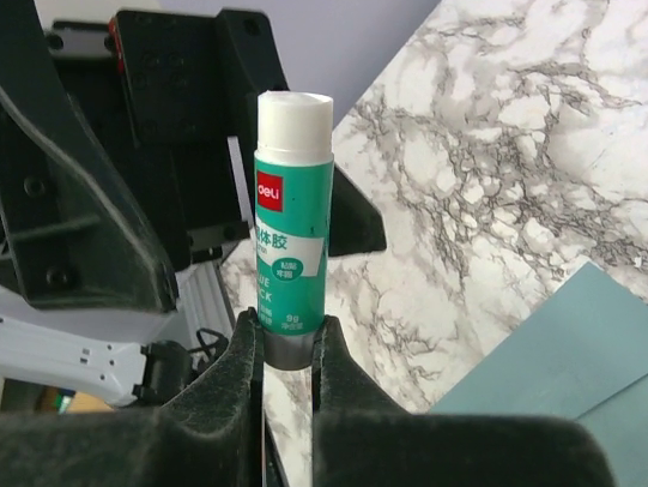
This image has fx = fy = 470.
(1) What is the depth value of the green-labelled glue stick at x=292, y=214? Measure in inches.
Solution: The depth is 4.4in.
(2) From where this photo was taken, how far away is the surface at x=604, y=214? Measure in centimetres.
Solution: About 39.4cm.
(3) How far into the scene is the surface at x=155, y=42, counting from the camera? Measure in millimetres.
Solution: Roughly 181mm.
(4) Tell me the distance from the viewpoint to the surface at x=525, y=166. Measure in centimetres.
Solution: About 46.6cm from the camera.
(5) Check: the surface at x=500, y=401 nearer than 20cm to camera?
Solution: no
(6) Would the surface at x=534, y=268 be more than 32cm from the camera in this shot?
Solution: yes
